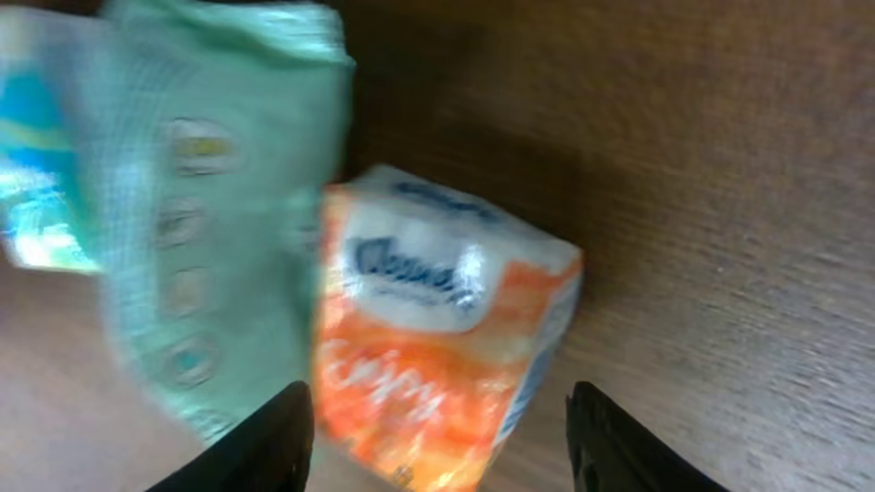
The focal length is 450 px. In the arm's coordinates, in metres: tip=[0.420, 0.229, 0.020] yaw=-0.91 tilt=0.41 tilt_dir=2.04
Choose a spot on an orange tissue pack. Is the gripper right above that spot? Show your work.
Orange tissue pack: at (440, 321)
Spot straight below the gripper: (435, 403)
Offset right in the image ≈ 0.001 m
Offset up in the image ≈ 0.019 m
Image right, in the arm's axes = (cos(yaw), sin(yaw)) = (cos(-0.91), sin(-0.91)) = (0.614, -0.790)
Image up, in the arm's axes = (-sin(yaw), cos(yaw)) = (0.790, 0.614)
Move = offset right * image right + offset up * image up = 0.001 * (0.614, -0.790) + 0.019 * (0.790, 0.614) = (0.016, 0.011) m
Goal = tip + move = (0.420, 0.229) + (0.016, 0.011) = (0.436, 0.240) m
Distance to move = sqrt(0.016^2 + 0.011^2) = 0.019 m
Lined up (within 0.02 m)? 0.019 < 0.02, so yes
